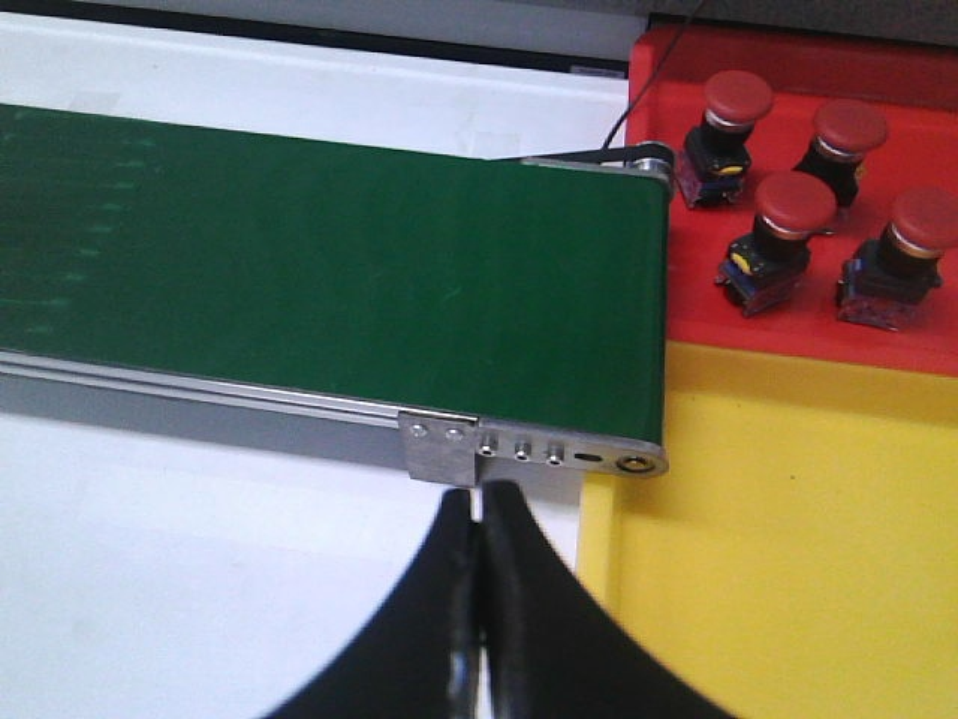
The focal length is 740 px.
A grasp on the red button seen at x=737, y=93 requires a jaw opening of about 3.4 centimetres.
Seen from the camera, of the red tray seen at x=909, y=81 and the red button seen at x=737, y=93 the further one is the red tray.
